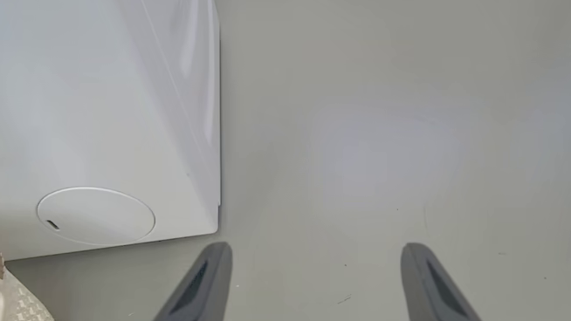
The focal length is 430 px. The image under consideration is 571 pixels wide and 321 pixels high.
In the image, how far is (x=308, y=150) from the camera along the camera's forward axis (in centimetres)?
53.9

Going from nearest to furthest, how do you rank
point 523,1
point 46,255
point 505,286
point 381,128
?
point 505,286
point 46,255
point 381,128
point 523,1

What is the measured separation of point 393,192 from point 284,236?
0.444 ft

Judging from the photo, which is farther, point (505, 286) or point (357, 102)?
point (357, 102)

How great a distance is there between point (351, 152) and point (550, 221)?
232mm

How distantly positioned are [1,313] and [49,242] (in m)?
0.127

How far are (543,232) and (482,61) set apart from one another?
284mm

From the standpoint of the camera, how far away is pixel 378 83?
1.989 feet

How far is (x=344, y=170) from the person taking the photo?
0.513 m

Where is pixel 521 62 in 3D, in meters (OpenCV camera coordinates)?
(0.339, -0.141, 0.604)

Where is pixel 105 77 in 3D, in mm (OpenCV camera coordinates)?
(-118, -54, 286)

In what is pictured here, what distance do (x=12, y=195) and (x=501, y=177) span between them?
0.498 metres

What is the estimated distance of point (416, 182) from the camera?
0.490m

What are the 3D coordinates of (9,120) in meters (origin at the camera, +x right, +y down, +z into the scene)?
(-0.196, -0.028, 0.309)

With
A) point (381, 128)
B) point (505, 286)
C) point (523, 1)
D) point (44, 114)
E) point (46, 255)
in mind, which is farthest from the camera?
point (523, 1)

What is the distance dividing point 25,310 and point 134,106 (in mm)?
206

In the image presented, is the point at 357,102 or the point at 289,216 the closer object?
the point at 289,216

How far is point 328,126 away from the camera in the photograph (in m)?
0.562

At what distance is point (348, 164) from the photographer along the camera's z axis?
51.8cm

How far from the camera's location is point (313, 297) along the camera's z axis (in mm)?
416

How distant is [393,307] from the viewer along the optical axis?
0.400m

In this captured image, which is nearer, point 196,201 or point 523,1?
point 196,201

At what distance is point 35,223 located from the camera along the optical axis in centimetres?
41.2
